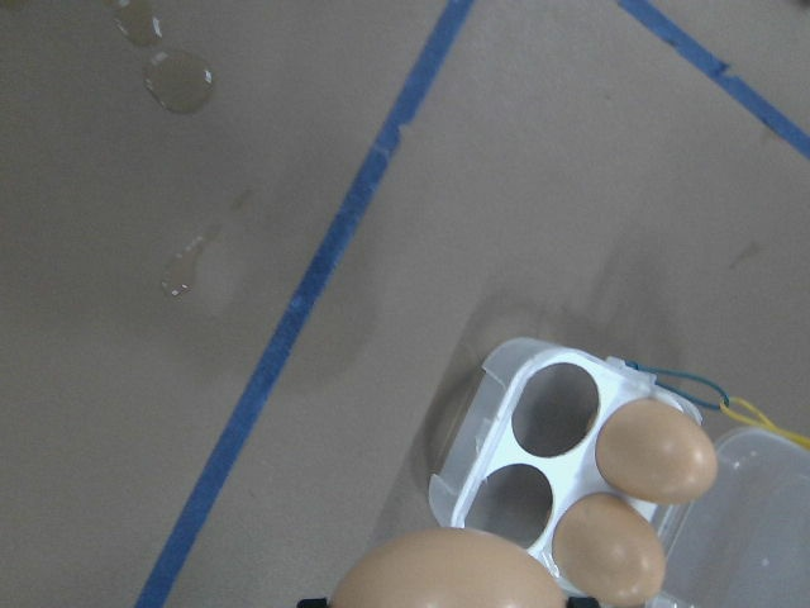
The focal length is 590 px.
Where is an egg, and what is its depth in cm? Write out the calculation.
Pixel: (446, 566)
Edges: (352, 568), (543, 568)
Span in pixels = 543 - 352 = 191 px
Actual span ≈ 4.9 cm
Distance from the camera = focal length · actual span / span in pixels = 590 · 4.9 / 191 = 15.1 cm
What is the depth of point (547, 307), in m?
0.277
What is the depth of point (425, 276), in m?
0.256
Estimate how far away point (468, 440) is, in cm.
26.1
